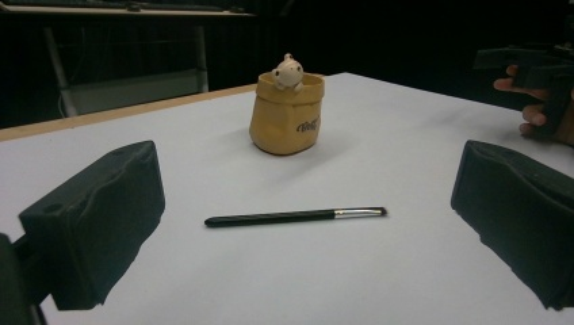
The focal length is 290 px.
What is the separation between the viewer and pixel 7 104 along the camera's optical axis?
128.9 cm

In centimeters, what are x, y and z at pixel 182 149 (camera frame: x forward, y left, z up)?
(33.2, 11.9, 1.5)

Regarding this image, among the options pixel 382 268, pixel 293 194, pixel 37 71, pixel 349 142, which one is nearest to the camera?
pixel 382 268

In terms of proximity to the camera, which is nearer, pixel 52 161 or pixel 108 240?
pixel 108 240

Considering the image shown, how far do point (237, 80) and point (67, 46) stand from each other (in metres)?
1.292

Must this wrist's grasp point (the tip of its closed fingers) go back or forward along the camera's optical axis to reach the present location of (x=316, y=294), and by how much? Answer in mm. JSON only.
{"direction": "forward", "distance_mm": 65}

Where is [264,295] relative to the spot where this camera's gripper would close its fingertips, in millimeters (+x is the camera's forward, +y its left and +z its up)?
(62, 23, -77)

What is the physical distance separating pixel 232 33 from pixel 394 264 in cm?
248.3

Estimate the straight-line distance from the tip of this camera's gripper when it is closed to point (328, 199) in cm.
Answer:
15.9

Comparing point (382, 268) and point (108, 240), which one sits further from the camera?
point (382, 268)

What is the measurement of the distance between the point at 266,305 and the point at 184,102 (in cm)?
45.7

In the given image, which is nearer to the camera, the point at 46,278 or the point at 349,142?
the point at 46,278

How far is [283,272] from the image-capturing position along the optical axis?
7.44 inches

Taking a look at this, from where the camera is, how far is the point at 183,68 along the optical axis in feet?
6.651

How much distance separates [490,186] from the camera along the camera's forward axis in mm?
65

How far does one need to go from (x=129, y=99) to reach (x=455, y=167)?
1753 millimetres

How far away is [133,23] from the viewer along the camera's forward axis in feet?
3.428

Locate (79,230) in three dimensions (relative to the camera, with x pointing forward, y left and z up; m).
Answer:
(0.053, 0.038, -0.012)

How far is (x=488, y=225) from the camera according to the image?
0.065 m

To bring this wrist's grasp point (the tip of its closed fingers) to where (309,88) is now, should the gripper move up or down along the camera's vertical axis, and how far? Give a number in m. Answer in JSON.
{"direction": "up", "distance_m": 0.079}

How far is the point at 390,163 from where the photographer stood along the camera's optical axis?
1.096 ft

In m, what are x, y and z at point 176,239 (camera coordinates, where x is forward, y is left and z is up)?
(0.209, 0.079, -0.055)

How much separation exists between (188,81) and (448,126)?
1709 millimetres

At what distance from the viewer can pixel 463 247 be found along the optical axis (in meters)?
0.221

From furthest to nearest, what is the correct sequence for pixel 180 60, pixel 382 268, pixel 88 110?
pixel 180 60, pixel 88 110, pixel 382 268

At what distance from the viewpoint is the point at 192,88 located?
1889 millimetres

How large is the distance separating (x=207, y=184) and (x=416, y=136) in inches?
11.58
